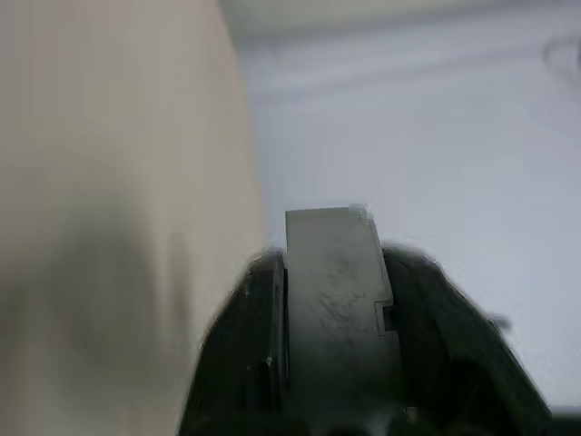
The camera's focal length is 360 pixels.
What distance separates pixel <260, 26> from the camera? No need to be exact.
The depth is 87 cm.
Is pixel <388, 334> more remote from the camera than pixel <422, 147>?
No
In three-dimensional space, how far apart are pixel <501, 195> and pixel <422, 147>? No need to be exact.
About 20 cm, straight-line.
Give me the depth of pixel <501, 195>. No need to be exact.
79 cm, roughly.
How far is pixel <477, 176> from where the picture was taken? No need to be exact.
It's roughly 80 cm from the lens.
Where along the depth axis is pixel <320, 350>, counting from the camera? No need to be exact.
7 cm.
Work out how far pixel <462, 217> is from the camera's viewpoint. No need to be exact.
That's 79 cm.
